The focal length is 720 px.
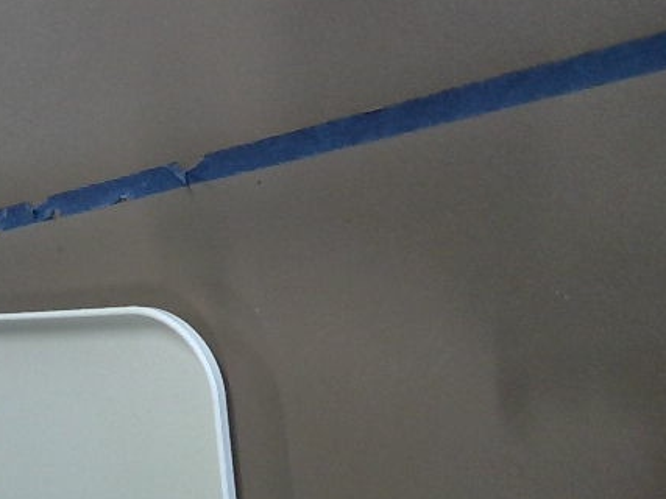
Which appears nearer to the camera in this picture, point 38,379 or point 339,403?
point 339,403

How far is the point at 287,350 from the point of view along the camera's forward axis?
254mm

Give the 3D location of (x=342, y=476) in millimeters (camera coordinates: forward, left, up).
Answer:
(249, -3, -79)

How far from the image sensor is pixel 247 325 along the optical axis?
0.259 meters

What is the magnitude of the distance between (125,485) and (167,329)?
0.234 ft

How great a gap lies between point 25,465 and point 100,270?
0.100 meters

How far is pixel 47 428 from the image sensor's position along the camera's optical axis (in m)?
0.302

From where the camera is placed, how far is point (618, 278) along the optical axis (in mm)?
210

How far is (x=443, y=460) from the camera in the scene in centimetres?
23.5

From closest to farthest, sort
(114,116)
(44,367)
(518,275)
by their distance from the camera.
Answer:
1. (518,275)
2. (114,116)
3. (44,367)

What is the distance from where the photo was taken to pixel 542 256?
0.715 ft

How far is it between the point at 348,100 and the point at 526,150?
5.9 cm

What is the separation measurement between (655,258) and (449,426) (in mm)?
80

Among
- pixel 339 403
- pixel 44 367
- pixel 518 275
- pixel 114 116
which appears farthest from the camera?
pixel 44 367

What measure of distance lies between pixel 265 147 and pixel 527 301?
101mm

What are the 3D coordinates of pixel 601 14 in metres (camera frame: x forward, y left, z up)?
(0.207, -0.074, 0.065)

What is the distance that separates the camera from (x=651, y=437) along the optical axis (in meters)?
0.210

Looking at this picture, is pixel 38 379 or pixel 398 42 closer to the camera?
pixel 398 42

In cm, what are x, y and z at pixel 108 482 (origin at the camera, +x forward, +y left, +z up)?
(29.0, 9.2, -9.6)

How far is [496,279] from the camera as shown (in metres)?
0.224

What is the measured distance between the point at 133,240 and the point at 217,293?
0.043 meters

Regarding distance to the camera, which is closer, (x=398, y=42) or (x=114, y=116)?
(x=398, y=42)

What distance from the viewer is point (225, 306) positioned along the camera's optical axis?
0.861ft
